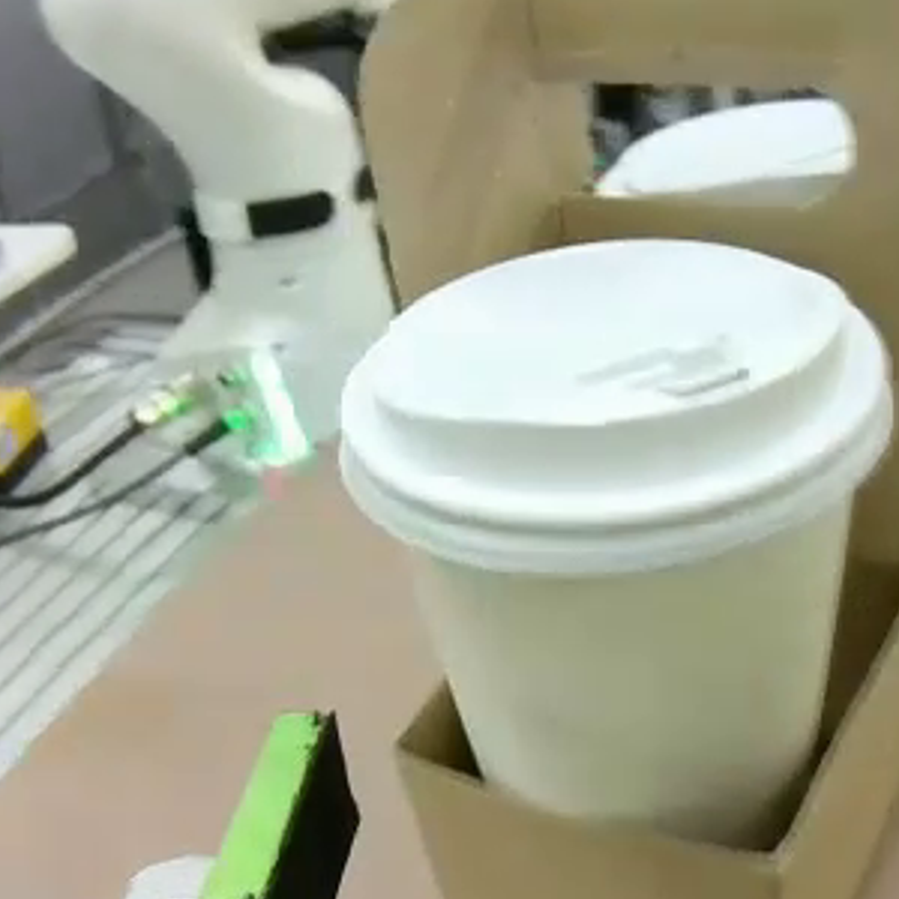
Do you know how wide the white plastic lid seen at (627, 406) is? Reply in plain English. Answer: Something like 3.3 inches.
